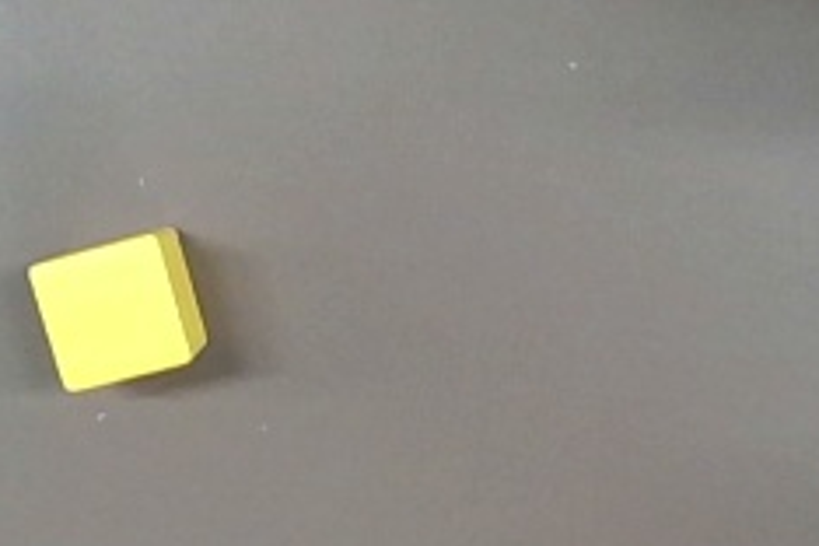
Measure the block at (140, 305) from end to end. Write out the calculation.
True span ≈ 5.5 cm
Edges: (47, 331), (193, 291)
Span in pixels = sqrt((193 - 47)^2 + (331 - 291)^2) = 151 px
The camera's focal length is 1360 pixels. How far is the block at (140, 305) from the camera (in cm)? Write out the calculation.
Depth = focal length * true span / span in pixels = 1360 * 5.5 / 151 = 49.5 cm
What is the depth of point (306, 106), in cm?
52.5
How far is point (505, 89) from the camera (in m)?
0.522
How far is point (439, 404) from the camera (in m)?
0.549
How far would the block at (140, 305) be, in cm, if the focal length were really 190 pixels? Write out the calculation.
Depth = focal length * true span / span in pixels = 190 * 5.5 / 151 = 6.9 cm
